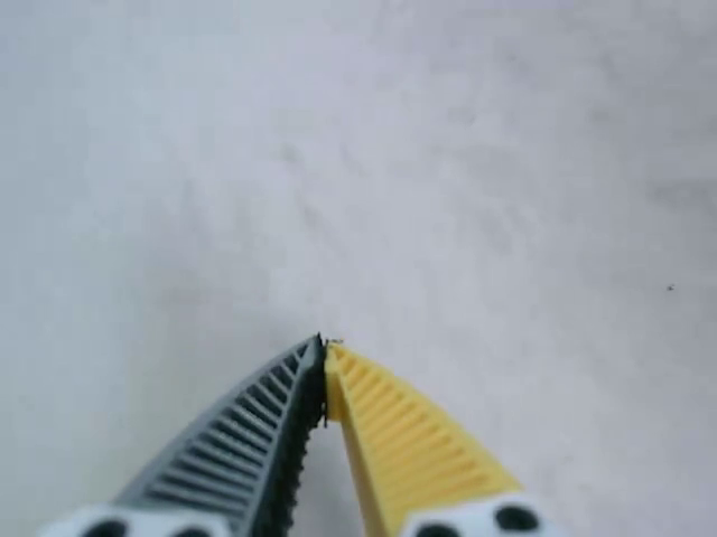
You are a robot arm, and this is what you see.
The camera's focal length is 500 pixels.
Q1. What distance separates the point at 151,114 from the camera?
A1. 8.5 inches

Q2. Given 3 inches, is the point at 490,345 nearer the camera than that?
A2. no

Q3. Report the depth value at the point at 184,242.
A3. 7.7 inches

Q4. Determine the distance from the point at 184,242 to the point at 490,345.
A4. 4.7 inches

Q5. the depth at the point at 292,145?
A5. 7.4 inches

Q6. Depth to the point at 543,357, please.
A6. 5.6 inches

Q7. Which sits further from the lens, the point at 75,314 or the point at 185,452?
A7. the point at 75,314

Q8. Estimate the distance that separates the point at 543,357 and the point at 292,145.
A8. 4.5 inches

